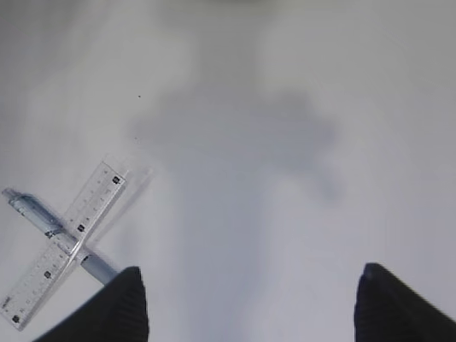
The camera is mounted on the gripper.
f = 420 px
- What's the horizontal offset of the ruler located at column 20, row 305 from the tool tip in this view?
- left 7.4in
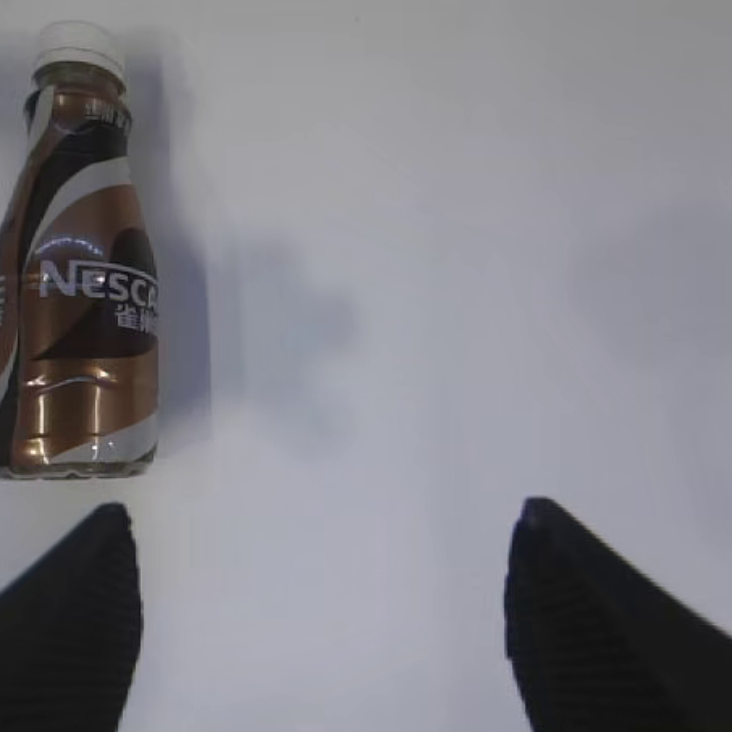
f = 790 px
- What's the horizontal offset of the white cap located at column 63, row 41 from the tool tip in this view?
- left 3.5in
